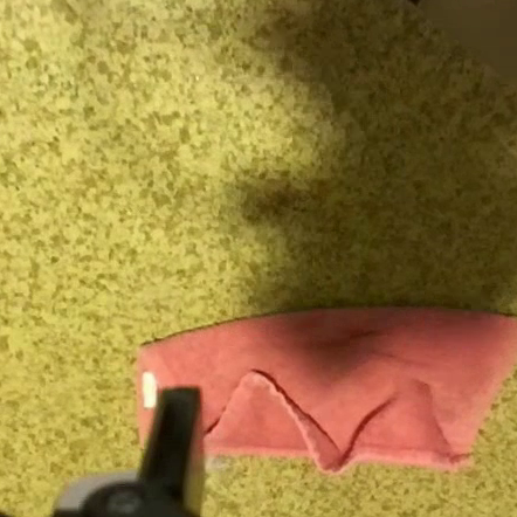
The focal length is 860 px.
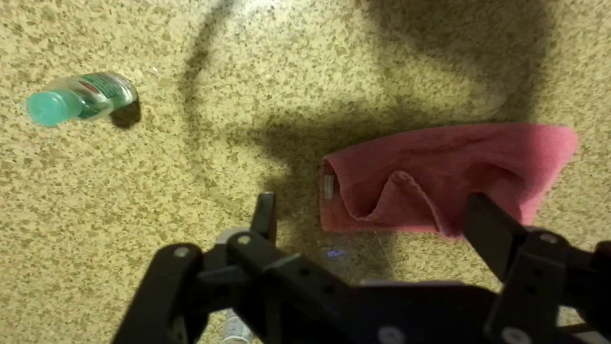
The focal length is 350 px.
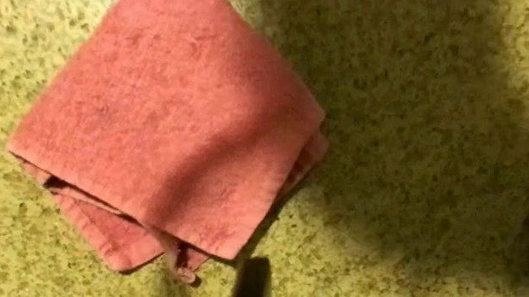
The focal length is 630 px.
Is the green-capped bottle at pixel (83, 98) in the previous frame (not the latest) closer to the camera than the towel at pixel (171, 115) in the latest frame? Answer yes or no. Yes
